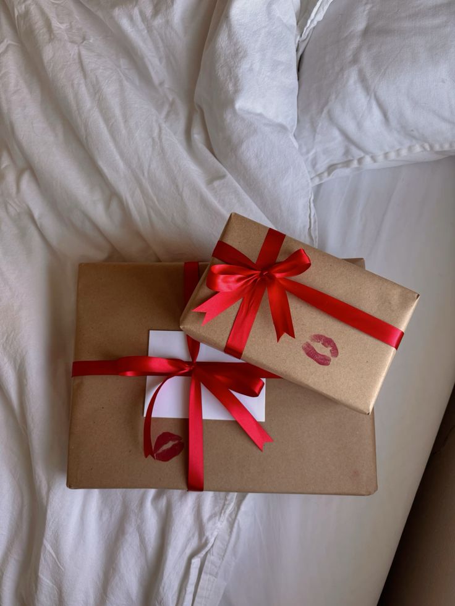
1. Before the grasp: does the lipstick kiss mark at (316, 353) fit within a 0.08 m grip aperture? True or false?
True.
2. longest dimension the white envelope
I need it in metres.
Approximately 0.172 m.
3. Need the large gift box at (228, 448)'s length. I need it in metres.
Approximately 0.428 m.
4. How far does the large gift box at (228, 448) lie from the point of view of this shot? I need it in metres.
Approximately 1.135 m.
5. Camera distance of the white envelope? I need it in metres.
Approximately 1.143 m.
